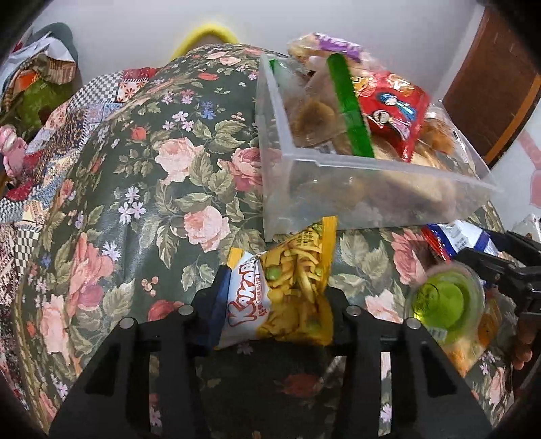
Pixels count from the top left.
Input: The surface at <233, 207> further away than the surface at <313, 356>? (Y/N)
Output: Y.
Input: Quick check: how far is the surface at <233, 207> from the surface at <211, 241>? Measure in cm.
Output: 3.3
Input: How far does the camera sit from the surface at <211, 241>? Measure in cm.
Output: 13.9
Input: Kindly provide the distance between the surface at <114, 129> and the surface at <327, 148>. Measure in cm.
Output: 21.2
